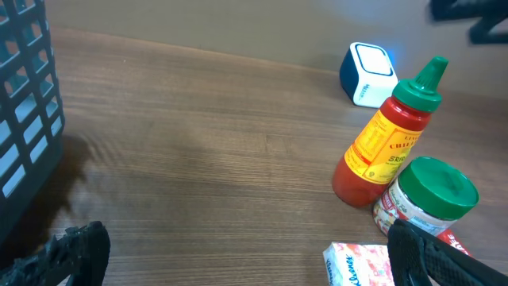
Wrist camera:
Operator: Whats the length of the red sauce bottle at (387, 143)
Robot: Around 0.180 metres
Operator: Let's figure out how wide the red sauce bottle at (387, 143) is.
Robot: Around 0.048 metres
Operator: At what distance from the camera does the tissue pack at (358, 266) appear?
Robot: Around 0.228 metres
